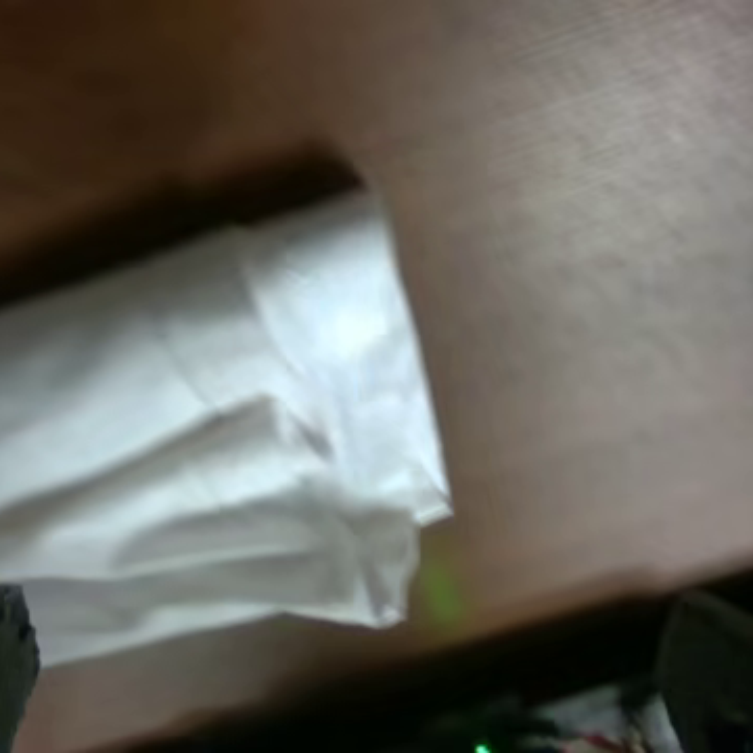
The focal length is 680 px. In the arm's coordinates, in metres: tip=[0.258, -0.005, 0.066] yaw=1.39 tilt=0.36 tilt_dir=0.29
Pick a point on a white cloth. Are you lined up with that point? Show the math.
White cloth: at (141, 448)
Where the gripper would land: (298, 343)
Offset right in the image ~ -0.037 m
Offset up in the image ~ -0.025 m
Image right, in the arm's axes = (cos(yaw), sin(yaw)) = (cos(1.39), sin(1.39)) = (0.180, 0.984)
Image up, in the arm's axes = (-sin(yaw), cos(yaw)) = (-0.984, 0.180)
Move = offset right * image right + offset up * image up = -0.037 * (0.180, 0.984) + (-0.025) * (-0.984, 0.180) = (0.018, -0.041) m
Goal = tip + move = (0.258, -0.005) + (0.018, -0.041) = (0.276, -0.046) m
Distance to move = sqrt(0.018**2 + (-0.041)**2) = 0.045 m
Lined up (within 0.02 m)? 0.045 >= 0.02, so no
